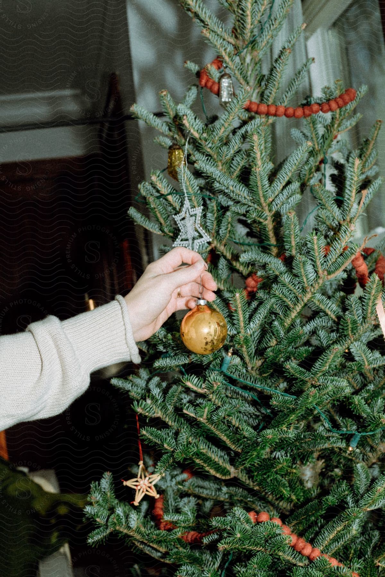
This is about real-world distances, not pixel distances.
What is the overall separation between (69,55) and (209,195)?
1079mm

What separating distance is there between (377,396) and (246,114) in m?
0.52

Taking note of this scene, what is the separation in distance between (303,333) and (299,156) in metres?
0.27

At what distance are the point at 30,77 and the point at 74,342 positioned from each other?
3.99ft

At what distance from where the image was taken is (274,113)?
2.48ft

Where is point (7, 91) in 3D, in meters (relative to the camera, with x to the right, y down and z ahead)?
(-0.64, -0.68, 1.50)

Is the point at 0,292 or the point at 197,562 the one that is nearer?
the point at 197,562

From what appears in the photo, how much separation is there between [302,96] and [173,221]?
51cm

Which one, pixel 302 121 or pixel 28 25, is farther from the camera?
pixel 28 25

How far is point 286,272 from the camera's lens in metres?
0.64

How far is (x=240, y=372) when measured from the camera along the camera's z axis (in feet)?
2.24

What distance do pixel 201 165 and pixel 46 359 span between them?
364mm

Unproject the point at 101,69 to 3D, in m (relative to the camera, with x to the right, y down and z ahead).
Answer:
(-0.32, -0.78, 1.56)

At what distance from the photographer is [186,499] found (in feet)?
2.63

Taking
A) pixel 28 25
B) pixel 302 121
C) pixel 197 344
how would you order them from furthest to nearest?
1. pixel 28 25
2. pixel 302 121
3. pixel 197 344

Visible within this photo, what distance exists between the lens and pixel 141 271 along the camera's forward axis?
1539 millimetres

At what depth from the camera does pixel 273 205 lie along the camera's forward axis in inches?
26.9

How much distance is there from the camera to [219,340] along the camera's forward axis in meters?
0.60

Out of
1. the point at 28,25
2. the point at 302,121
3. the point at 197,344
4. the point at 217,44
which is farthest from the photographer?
the point at 28,25

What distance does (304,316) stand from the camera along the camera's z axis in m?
0.78

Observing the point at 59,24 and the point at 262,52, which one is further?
the point at 59,24

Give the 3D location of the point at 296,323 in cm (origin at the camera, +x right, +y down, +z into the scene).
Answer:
(16, 5, 67)

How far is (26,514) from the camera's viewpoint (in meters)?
1.46
